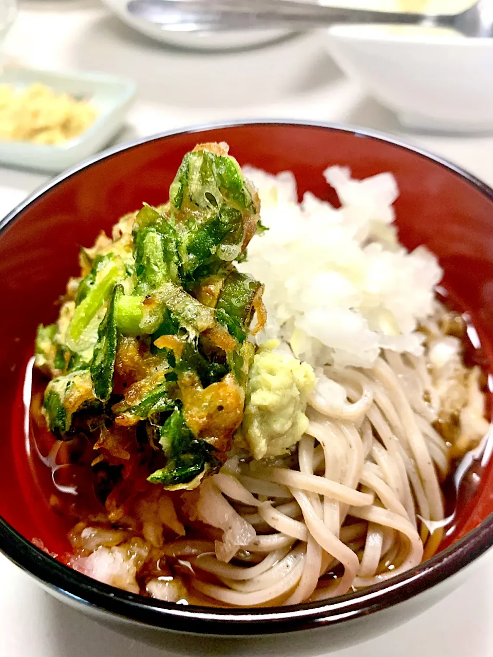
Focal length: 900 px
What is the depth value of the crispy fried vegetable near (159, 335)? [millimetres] Roughly 173 millimetres from the viewpoint.
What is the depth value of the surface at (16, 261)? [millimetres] Roughly 213 millimetres from the viewpoint.
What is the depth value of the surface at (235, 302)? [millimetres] Roughly 177 millimetres from the viewpoint.
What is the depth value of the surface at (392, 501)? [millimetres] Roughly 195 millimetres from the viewpoint.
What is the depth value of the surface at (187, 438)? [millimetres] Roughly 166 millimetres from the viewpoint.
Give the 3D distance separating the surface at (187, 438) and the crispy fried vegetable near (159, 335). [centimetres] ~2.1 centimetres
